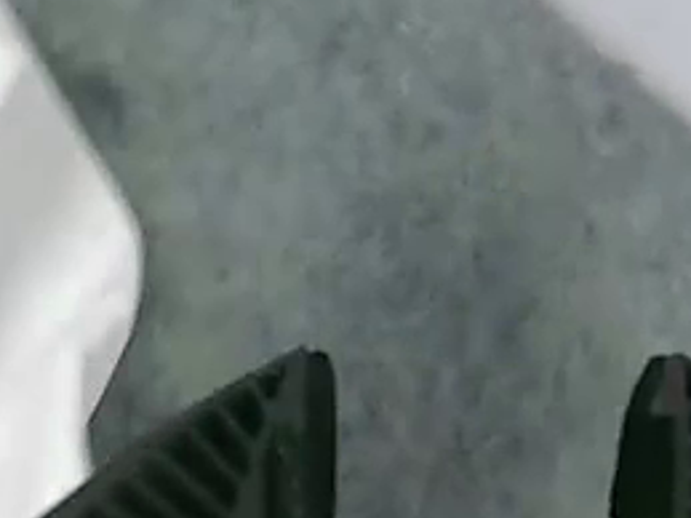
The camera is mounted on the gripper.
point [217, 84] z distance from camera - 26.5cm
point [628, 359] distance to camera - 30.7cm
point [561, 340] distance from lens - 29.7cm
